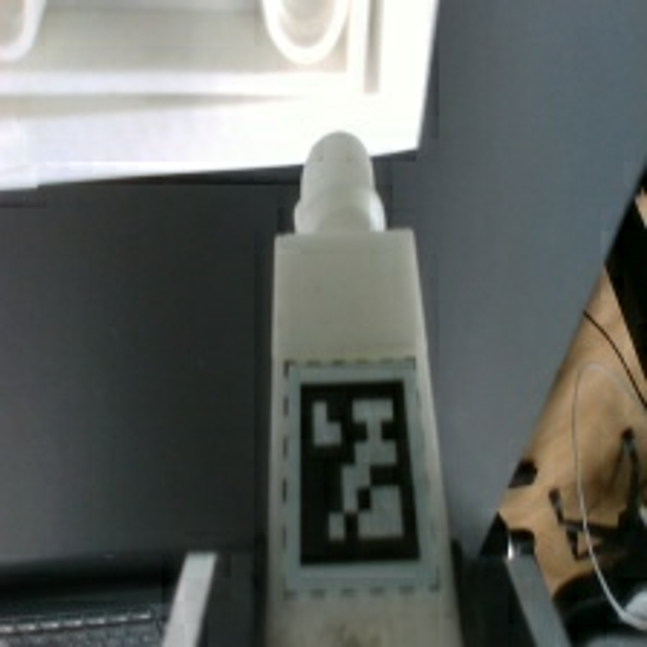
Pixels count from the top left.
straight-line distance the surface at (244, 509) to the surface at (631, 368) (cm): 191.8
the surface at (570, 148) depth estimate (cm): 26.4
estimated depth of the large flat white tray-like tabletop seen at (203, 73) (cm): 18.6
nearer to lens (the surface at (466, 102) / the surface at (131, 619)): surface at (466, 102)
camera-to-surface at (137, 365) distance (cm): 31.4
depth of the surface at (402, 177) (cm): 26.0
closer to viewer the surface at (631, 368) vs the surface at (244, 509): surface at (244, 509)
